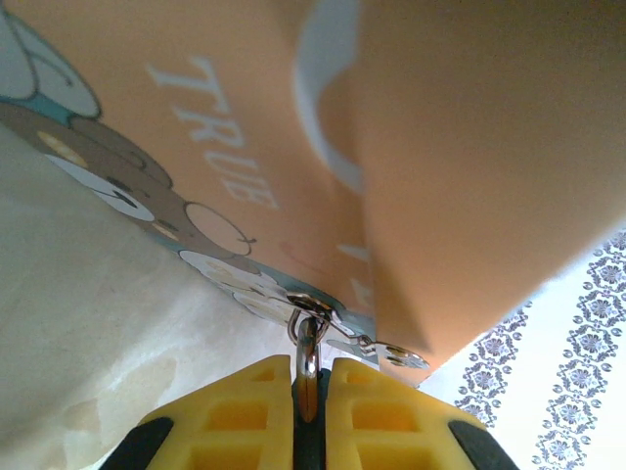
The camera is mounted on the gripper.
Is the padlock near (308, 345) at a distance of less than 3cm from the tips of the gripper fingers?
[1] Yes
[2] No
[1] Yes
